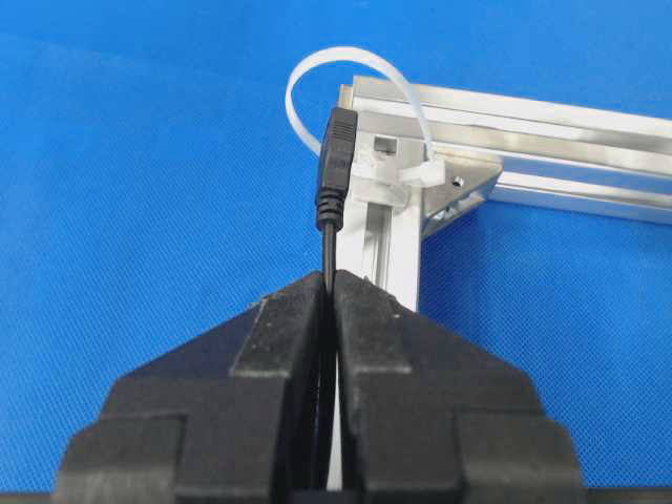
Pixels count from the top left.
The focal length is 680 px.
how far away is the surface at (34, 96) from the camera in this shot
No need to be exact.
26 centimeters.
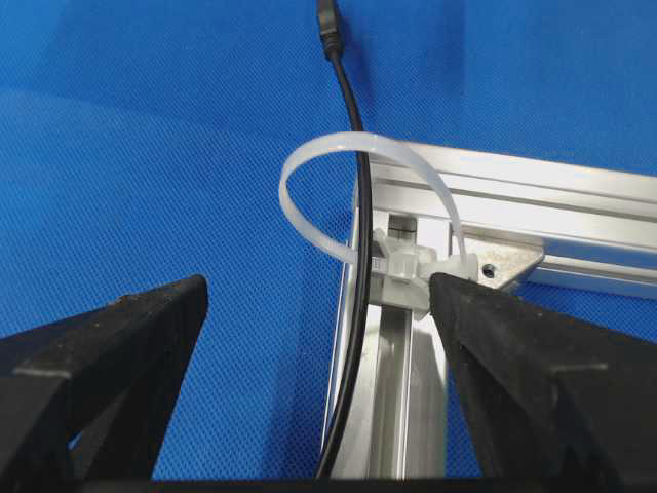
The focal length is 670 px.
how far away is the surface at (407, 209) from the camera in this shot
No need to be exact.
18 centimeters.
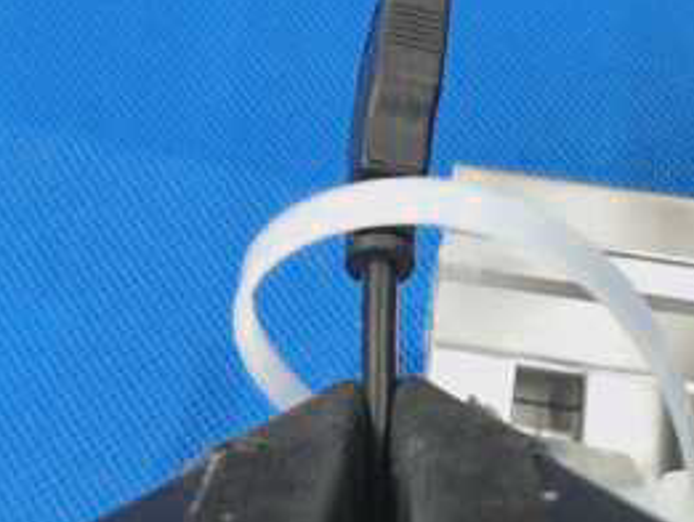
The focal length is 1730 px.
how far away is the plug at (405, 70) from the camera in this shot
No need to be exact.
15 centimeters.
